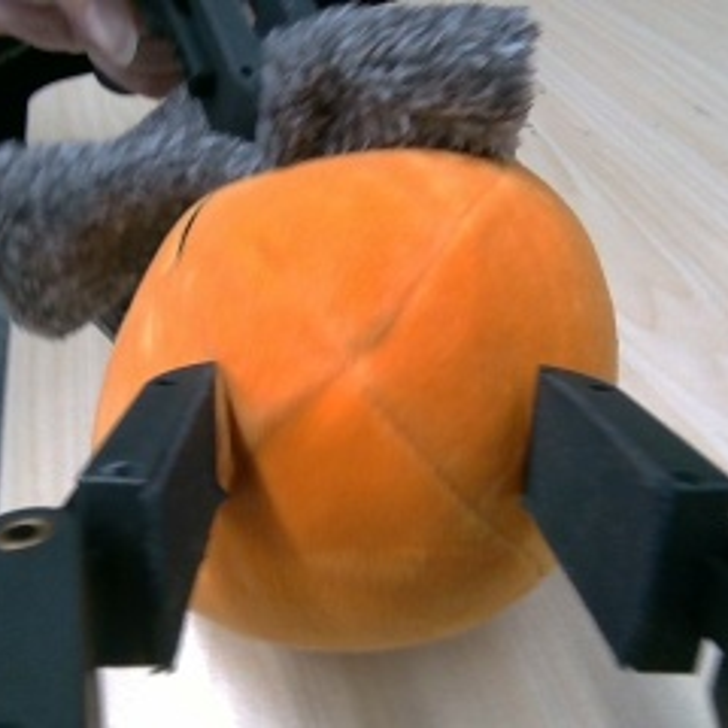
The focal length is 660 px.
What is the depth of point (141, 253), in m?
0.158
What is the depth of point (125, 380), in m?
0.110
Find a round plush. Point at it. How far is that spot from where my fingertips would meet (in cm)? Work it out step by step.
Where the fingertips would meet: at (361, 402), depth ≈ 11.2 cm
Round plush: at (377, 280), depth ≈ 9.3 cm
Forward = object depth - fingertip depth = 9.3 - 11.2 = -1.9 cm
Right of the fingertips ≈ 0.1 cm
Down from the fingertips ≈ -1.8 cm
Distance = √(forward² + right² + down²) = √((-1.9)² + 0.1² + (-1.8)²) = 2.6 cm
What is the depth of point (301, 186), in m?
0.123
